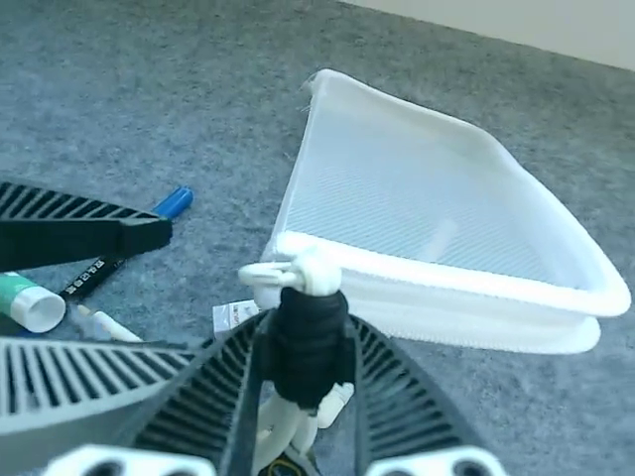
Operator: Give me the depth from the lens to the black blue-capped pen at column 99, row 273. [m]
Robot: 0.250 m.
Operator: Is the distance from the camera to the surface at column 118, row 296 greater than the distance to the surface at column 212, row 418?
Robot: Yes.
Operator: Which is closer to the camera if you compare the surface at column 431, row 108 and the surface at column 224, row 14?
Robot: The surface at column 431, row 108.
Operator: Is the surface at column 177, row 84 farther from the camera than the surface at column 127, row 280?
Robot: Yes.
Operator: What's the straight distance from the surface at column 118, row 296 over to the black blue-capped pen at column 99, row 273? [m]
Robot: 0.019 m.
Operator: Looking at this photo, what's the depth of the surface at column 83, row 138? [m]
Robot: 0.335 m.
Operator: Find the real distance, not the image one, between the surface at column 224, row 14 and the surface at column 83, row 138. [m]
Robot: 0.214 m.
